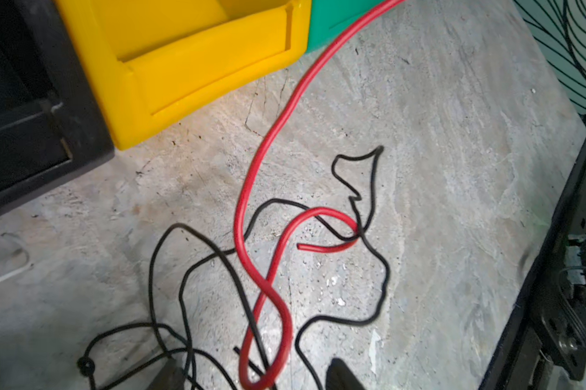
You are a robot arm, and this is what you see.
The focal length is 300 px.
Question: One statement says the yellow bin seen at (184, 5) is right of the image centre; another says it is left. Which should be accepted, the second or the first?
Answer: the second

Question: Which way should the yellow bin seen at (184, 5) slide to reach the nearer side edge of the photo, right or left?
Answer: left

